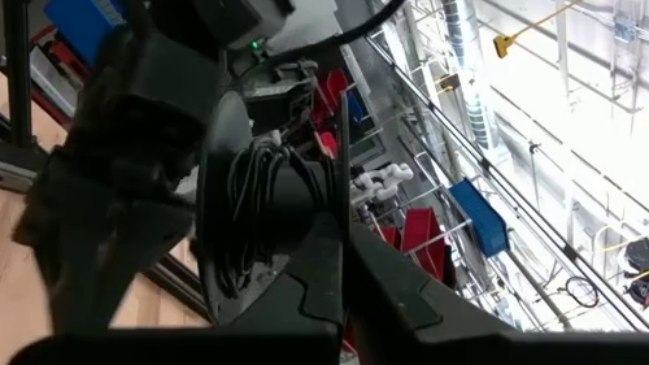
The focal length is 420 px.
[request] Report the depth value at the spot at pixel x=615, y=212.
A: 392 centimetres
B: 277 centimetres
[reply] A
[request] How far is the spot at pixel x=144, y=325 from where the picture was taken?
A: 68 centimetres
B: 218 centimetres
C: 122 centimetres
[reply] A
[request] What's the z-distance of the spot at pixel x=245, y=191 from the camera?
A: 13 centimetres
B: 8 centimetres
[reply] A
[request] in the picture how much farther away the spot at pixel x=184, y=209 is than the spot at pixel x=391, y=299
A: 7 centimetres
B: 15 centimetres
[reply] B
[request] Of the two, the spot at pixel x=48, y=34 and the spot at pixel x=194, y=86, which one is farther back?
A: the spot at pixel x=194, y=86
B: the spot at pixel x=48, y=34
[reply] B
